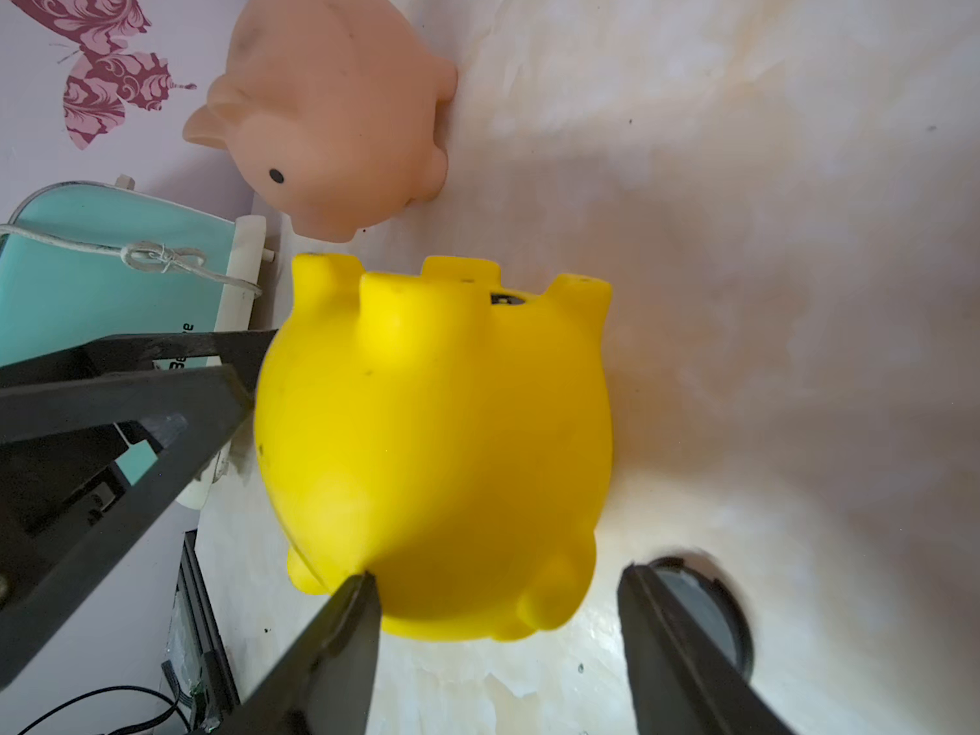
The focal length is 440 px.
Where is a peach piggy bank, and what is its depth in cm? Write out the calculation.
Pixel: (327, 95)
Edges: (261, 195), (406, 21)
Size in pixels = sqrt((406 - 261)^2 + (195 - 21)^2) = 226 px
True size ≈ 11.0 cm
Depth = focal length * true size / size in pixels = 440 * 11.0 / 226 = 21.4 cm
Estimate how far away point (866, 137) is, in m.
0.114
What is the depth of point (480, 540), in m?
0.095
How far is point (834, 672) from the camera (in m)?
0.106
